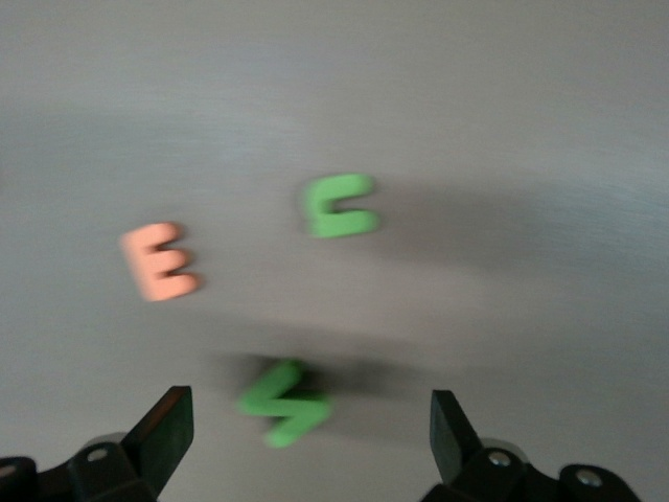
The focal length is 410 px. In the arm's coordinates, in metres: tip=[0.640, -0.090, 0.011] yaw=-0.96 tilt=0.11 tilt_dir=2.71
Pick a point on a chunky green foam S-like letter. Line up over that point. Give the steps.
Chunky green foam S-like letter: pixel (282, 404)
Going straight down, the gripper lands at: (315, 397)
Gap right in the image ~ -0.014 m
Gap up in the image ~ -0.002 m
Image right, in the arm's axes = (cos(yaw), sin(yaw)) = (cos(-0.96), sin(-0.96)) = (0.574, -0.819)
Image up, in the arm's axes = (-sin(yaw), cos(yaw)) = (0.819, 0.574)
Move = gap right * image right + gap up * image up = -0.014 * (0.574, -0.819) + (-0.002) * (0.819, 0.574) = (-0.010, 0.010) m
Target = tip + move = (0.640, -0.090) + (-0.010, 0.010) = (0.630, -0.080) m
Length of the move = sqrt((-0.010)**2 + 0.010**2) = 0.014 m
Lined up before moving (within 0.02 m)? 0.014 < 0.02, so yes
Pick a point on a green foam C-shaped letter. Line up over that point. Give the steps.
Green foam C-shaped letter: pixel (340, 223)
Going straight down, the gripper lands at: (315, 397)
Gap right in the image ~ 0.012 m
Gap up in the image ~ 0.075 m
Image right, in the arm's axes = (cos(yaw), sin(yaw)) = (cos(-0.96), sin(-0.96)) = (0.574, -0.819)
Image up, in the arm's axes = (-sin(yaw), cos(yaw)) = (0.819, 0.574)
Move = gap right * image right + gap up * image up = 0.012 * (0.574, -0.819) + 0.075 * (0.819, 0.574) = (0.068, 0.033) m
Target = tip + move = (0.640, -0.090) + (0.068, 0.033) = (0.708, -0.057) m
Length of the move = sqrt(0.068**2 + 0.033**2) = 0.076 m
Lined up before moving (within 0.02 m)? 0.076 >= 0.02, so no
